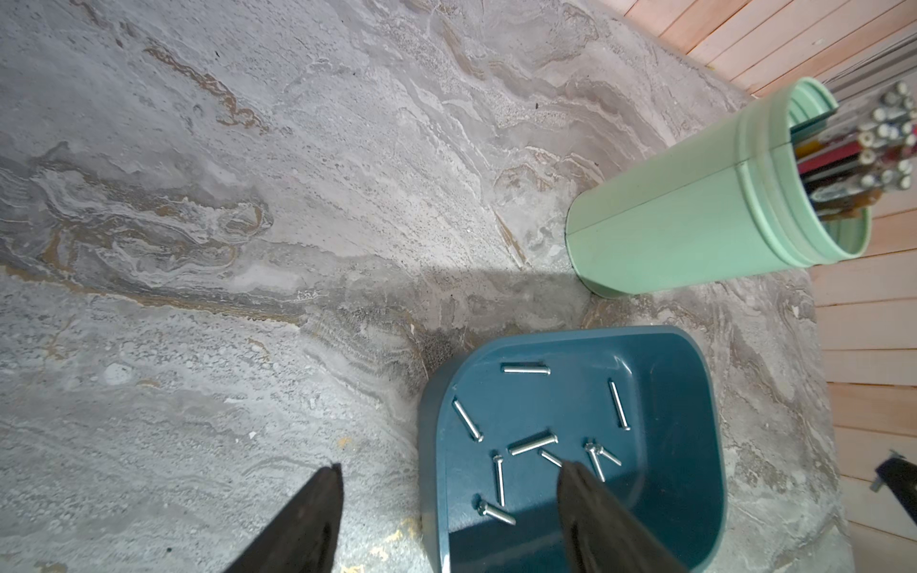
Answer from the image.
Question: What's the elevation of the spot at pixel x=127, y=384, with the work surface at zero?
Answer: It's 0.0 centimeters up.

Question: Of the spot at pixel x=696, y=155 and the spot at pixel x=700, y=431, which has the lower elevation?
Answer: It's the spot at pixel x=700, y=431.

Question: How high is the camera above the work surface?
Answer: It's 21.9 centimeters up.

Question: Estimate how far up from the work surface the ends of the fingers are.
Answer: The tips are 12.7 centimeters up.

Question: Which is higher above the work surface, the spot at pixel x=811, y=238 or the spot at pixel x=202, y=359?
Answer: It's the spot at pixel x=811, y=238.

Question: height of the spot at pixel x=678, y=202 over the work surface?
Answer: It's 10.1 centimeters up.

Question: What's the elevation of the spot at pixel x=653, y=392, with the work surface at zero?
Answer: It's 2.4 centimeters up.

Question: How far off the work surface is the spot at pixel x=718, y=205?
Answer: It's 12.0 centimeters up.

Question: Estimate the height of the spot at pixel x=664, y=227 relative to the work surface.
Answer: Its height is 8.8 centimeters.

